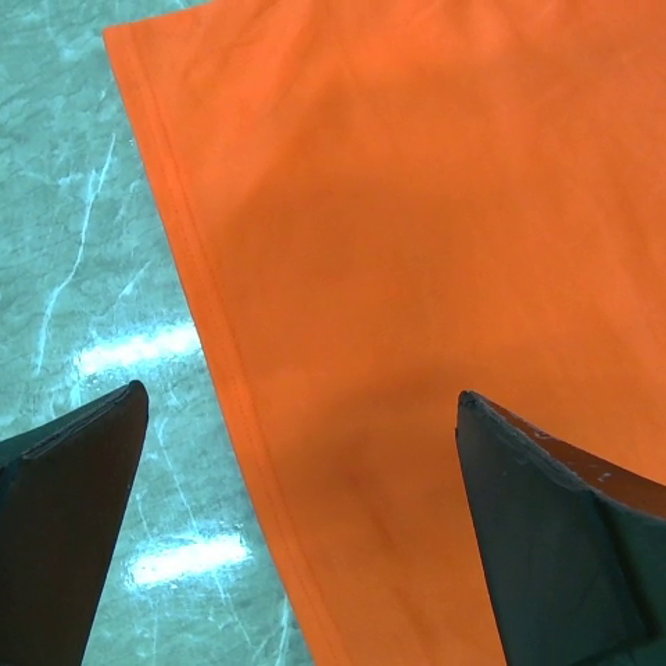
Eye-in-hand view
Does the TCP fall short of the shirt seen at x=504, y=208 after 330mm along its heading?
No.
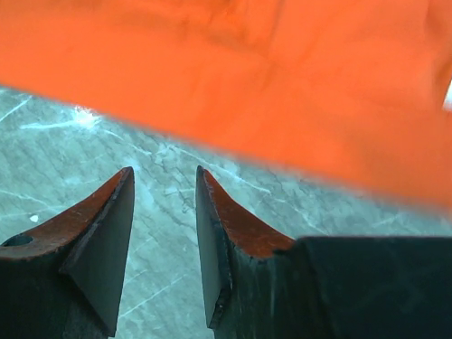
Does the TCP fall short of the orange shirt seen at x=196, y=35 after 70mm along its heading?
Yes.
